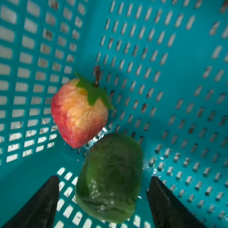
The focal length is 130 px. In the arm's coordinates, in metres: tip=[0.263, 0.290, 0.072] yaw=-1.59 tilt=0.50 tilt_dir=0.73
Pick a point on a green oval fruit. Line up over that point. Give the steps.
Green oval fruit: pixel (109, 178)
Going straight down, the gripper lands at: (102, 184)
Offset right in the picture ≈ 0.005 m
Offset up in the picture ≈ 0.005 m
Picture right, in the arm's axes = (cos(yaw), sin(yaw)) = (cos(-1.59), sin(-1.59)) = (-0.019, -1.000)
Picture up, in the arm's axes = (-sin(yaw), cos(yaw)) = (1.000, -0.019)
Move = offset right × picture right + offset up × picture up = 0.005 × (-0.019, -1.000) + 0.005 × (1.000, -0.019) = (0.005, -0.005) m
Goal = tip + move = (0.263, 0.290) + (0.005, -0.005) = (0.268, 0.285) m
Length of the move = √(0.005² + (-0.005)²) = 0.007 m
Lined up to begin with (within 0.02 m)? 0.007 < 0.02, so yes
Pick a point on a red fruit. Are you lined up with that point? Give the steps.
Red fruit: pixel (79, 114)
Going straight down, the gripper lands at: (102, 184)
Offset right in the picture ≈ -0.021 m
Offset up in the picture ≈ 0.047 m
Picture right, in the arm's axes = (cos(yaw), sin(yaw)) = (cos(-1.59), sin(-1.59)) = (-0.019, -1.000)
Picture up, in the arm's axes = (-sin(yaw), cos(yaw)) = (1.000, -0.019)
Move = offset right × picture right + offset up × picture up = -0.021 × (-0.019, -1.000) + 0.047 × (1.000, -0.019) = (0.047, 0.020) m
Goal = tip + move = (0.263, 0.290) + (0.047, 0.020) = (0.310, 0.310) m
Length of the move = √(0.047² + 0.020²) = 0.051 m
Lined up (within 0.02 m)? 0.051 ≥ 0.02, so no
